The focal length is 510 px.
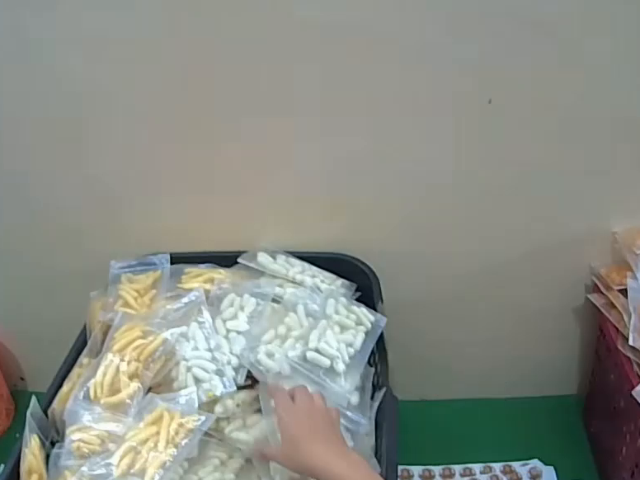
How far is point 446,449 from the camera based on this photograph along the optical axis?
867 mm

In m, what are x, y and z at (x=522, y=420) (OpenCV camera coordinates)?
(0.415, 0.344, 0.912)

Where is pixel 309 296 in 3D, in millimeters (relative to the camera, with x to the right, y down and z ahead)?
(-15, 80, 709)

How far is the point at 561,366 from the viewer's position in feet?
2.974

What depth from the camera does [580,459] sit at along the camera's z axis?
2.672ft

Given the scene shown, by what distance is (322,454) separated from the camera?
1.422ft

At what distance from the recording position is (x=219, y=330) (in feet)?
2.119

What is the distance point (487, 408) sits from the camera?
0.949 m

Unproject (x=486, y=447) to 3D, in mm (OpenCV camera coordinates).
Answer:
(327, 383, 874)

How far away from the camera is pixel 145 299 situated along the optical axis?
2.251 feet

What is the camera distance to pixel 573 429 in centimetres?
88.3

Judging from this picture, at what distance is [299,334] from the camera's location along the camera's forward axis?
639 millimetres
